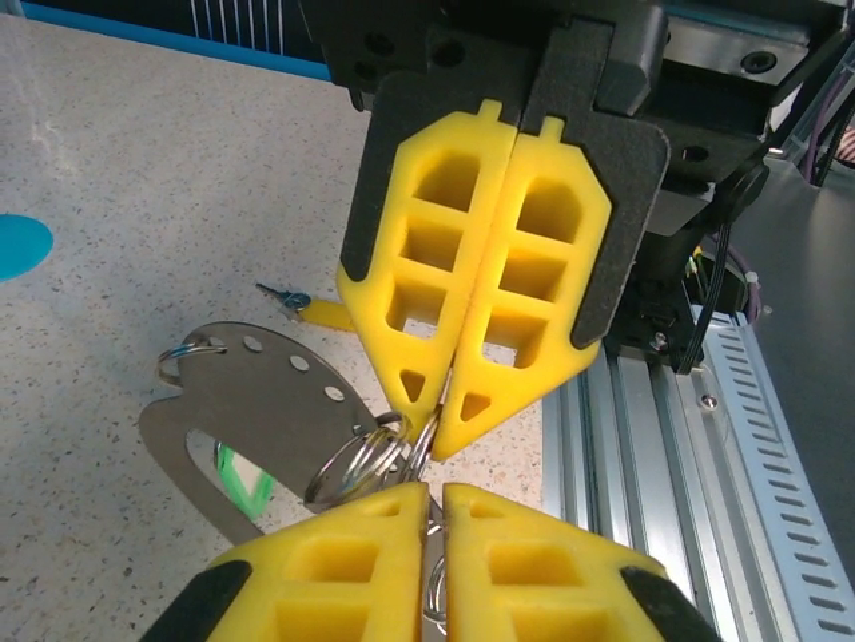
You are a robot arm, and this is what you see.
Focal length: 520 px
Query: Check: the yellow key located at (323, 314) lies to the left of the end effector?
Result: Yes
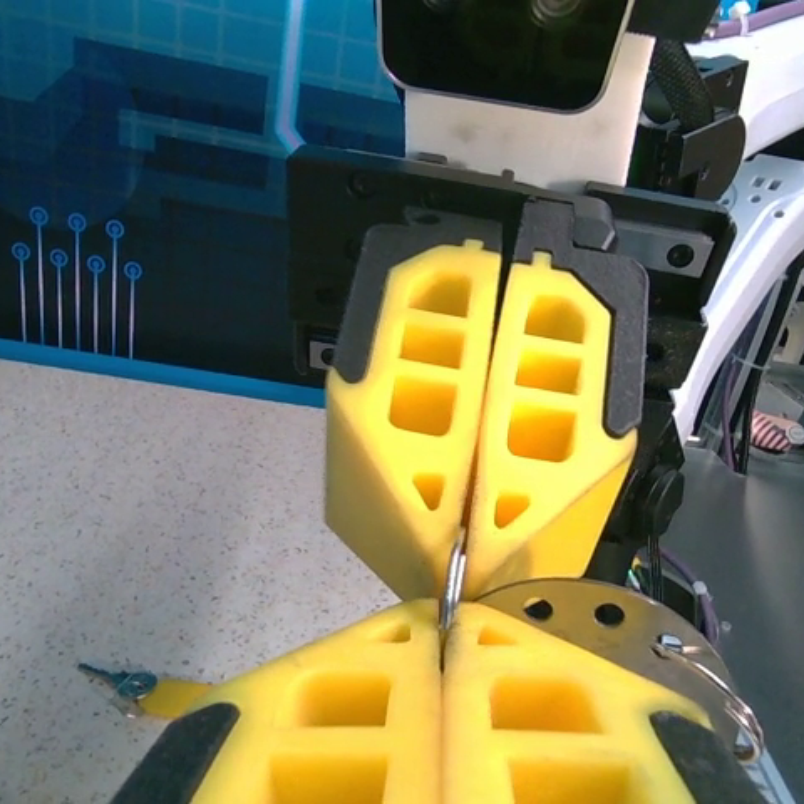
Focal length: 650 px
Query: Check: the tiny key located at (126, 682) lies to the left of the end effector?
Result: Yes
